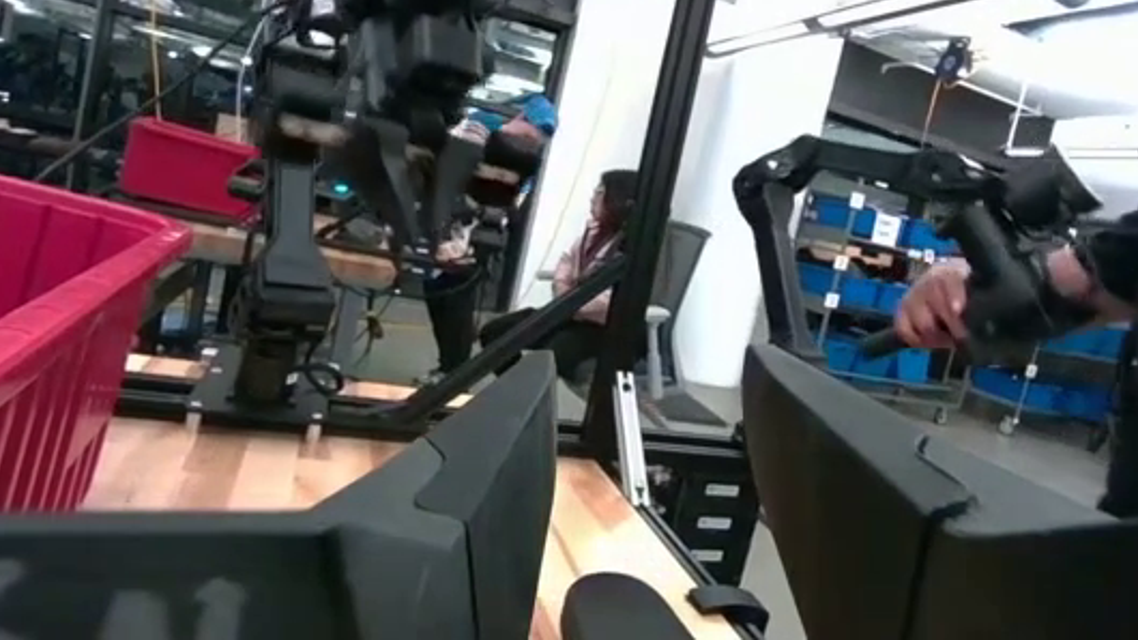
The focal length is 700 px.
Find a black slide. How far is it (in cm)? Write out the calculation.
Location: (615, 606)
Opposite edges: (565, 606), (668, 606)
Apparent size = 668 - 565 = 103 px
Physical size ≈ 7.2 cm
Depth = focal length · physical size / apparent size = 700 · 7.2 / 103 = 48.9 cm
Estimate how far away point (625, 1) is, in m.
5.49
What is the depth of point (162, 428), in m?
0.65
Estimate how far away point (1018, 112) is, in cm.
557.4
